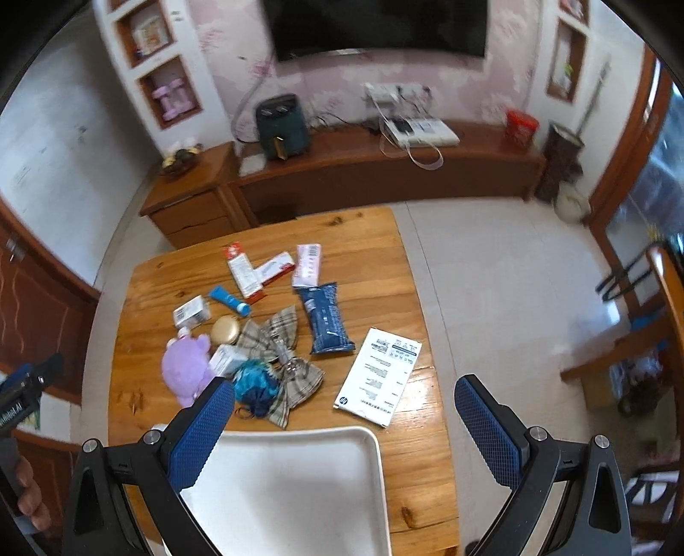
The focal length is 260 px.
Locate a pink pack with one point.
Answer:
[308,265]

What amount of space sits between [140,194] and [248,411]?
101.81 inches

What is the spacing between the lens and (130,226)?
1701 millimetres

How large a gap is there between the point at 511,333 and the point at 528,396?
0.28 meters

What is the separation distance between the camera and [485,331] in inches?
38.44

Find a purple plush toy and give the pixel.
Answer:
[186, 368]

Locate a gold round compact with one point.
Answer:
(225, 329)

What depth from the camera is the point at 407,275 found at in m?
0.46

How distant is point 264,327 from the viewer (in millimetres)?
426

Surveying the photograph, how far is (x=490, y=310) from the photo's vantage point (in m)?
1.01

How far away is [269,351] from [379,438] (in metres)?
0.21

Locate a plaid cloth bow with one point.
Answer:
(278, 342)

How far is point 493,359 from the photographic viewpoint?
91.8 centimetres

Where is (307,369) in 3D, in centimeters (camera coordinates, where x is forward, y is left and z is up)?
(38.5, 5.4, -11.6)

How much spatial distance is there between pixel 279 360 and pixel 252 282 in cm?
15.4

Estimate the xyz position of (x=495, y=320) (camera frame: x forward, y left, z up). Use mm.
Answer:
(987, -648, -118)

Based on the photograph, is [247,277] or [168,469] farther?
[247,277]

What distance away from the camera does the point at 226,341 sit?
40.1 centimetres

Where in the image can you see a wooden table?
(376, 265)

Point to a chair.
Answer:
[641, 334]

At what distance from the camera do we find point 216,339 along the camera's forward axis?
1.316 ft

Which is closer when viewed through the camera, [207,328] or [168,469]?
[168,469]
